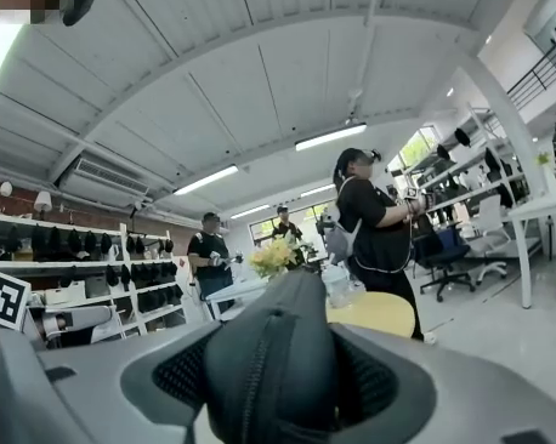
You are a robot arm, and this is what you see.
Do you think pixel [288, 95] or pixel [285, 69] is closer to the camera?
pixel [285, 69]
Do you think pixel [417, 119] or pixel [166, 83] is closer to the camera?
pixel [166, 83]
Do you think pixel [205, 291] or pixel [108, 206] is closer to the camera?
pixel [205, 291]
Where along the depth axis is pixel [169, 296], counting from the camera, in m? Round it.
2.7
Between pixel [205, 291] and pixel [108, 206], how far is it, in m? Round it.
2.4
How much is the distance from pixel [169, 296] to pixel [166, 83], in m? Round it.
3.1
